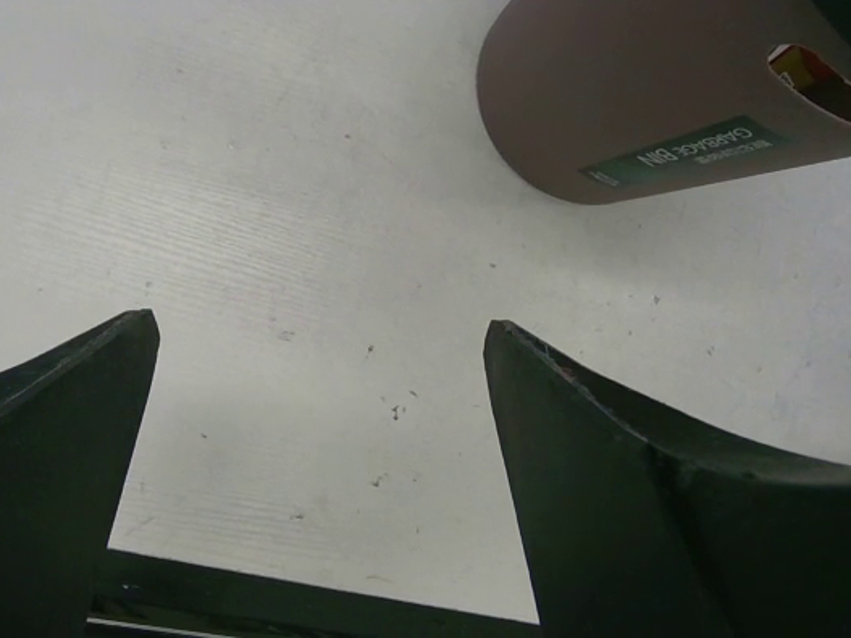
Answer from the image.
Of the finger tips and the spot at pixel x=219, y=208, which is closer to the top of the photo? the spot at pixel x=219, y=208
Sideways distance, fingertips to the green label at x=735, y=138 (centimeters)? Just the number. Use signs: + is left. -16.9
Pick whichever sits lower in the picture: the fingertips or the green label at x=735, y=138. the fingertips
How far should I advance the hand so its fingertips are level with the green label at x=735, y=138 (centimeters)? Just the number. 12.7
